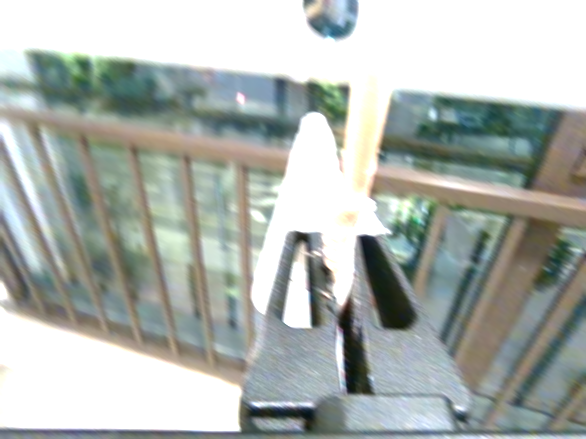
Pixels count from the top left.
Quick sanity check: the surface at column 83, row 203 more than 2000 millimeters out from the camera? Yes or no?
no

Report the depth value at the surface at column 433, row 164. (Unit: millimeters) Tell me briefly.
The distance between the lens and the surface at column 433, row 164 is 690 millimeters.

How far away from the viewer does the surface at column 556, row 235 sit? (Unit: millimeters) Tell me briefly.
From the lens, the surface at column 556, row 235 is about 668 millimeters away.

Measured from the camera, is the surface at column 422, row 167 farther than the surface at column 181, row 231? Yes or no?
no

